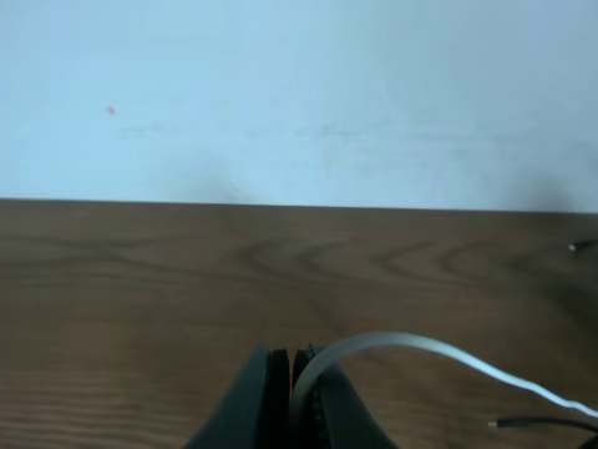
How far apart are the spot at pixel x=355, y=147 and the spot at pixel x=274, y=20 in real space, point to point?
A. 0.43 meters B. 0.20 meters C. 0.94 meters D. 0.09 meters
B.
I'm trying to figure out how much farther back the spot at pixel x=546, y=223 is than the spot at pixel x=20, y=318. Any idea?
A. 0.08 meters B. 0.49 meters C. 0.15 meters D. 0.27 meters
C.
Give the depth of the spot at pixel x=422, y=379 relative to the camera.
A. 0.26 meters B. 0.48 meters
B.
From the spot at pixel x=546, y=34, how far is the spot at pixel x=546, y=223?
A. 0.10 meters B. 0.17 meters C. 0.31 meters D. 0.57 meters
C.
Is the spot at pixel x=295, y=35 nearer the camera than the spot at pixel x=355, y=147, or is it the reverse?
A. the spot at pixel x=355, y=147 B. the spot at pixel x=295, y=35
B.
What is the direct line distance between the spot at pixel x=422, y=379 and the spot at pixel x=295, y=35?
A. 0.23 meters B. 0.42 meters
B.
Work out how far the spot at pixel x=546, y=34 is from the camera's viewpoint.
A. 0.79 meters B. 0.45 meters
B.
